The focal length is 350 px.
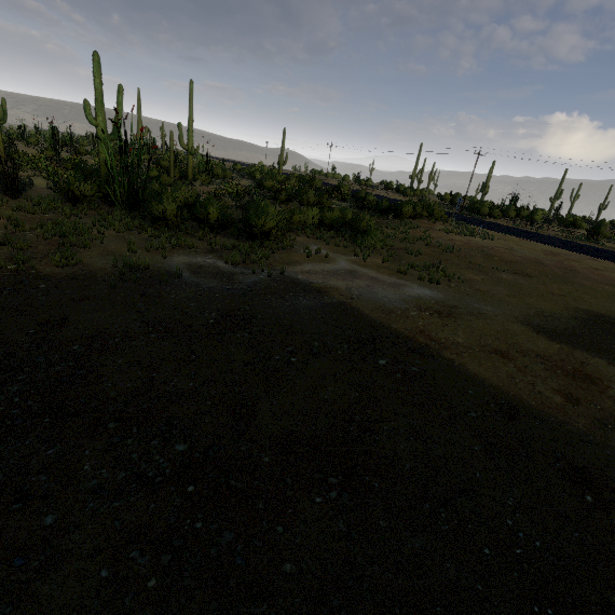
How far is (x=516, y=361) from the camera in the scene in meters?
8.63

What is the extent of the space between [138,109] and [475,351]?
61566mm

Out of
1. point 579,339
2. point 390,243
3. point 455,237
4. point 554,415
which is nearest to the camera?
point 554,415

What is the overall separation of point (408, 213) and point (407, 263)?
50.4 feet

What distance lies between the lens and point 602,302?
1480 cm

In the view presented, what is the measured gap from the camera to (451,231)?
2764 cm

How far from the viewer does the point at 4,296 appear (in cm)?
852

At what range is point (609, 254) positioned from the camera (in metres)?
28.0

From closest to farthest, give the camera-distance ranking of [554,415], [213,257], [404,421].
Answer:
[404,421]
[554,415]
[213,257]

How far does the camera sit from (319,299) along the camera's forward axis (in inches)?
433

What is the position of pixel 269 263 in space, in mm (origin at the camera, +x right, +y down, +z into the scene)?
(-1555, -1793, 14127)

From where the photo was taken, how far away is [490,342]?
31.3 ft

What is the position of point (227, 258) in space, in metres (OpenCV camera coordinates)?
(-3.07, -1.89, 13.27)

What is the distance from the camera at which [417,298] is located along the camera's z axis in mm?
12228

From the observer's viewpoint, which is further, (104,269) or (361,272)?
(361,272)

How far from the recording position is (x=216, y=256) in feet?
46.5

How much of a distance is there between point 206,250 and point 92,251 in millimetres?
4108

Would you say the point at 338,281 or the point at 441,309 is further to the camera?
the point at 338,281

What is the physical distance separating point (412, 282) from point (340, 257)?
4.01 m

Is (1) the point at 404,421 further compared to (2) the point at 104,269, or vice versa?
(2) the point at 104,269

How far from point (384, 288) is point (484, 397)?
6.63 meters

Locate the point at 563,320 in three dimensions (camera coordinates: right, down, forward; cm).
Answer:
(899, 47, 1188)

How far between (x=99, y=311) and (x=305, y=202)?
78.7 ft
